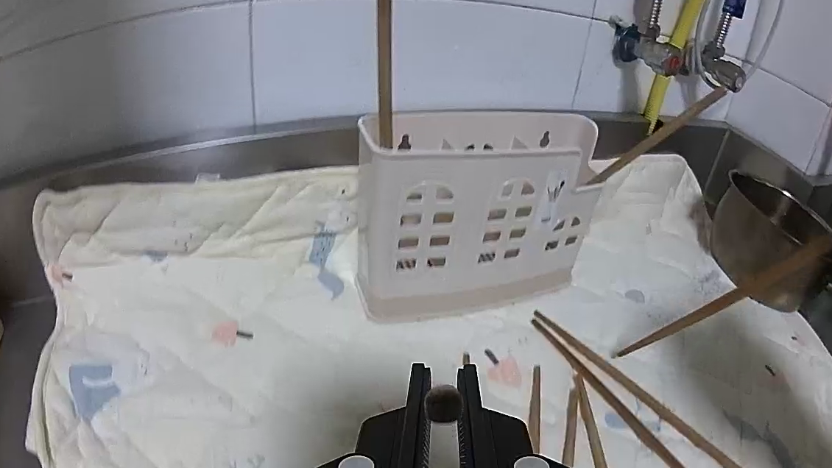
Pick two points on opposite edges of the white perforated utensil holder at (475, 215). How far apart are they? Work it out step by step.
Real size ≈ 15.6 cm
Opposite edges: (480, 112), (480, 308)
Apparent size = 308 − 112 = 196 px
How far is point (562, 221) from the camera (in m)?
0.350
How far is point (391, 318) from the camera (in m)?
0.348
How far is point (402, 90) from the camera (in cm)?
38.8
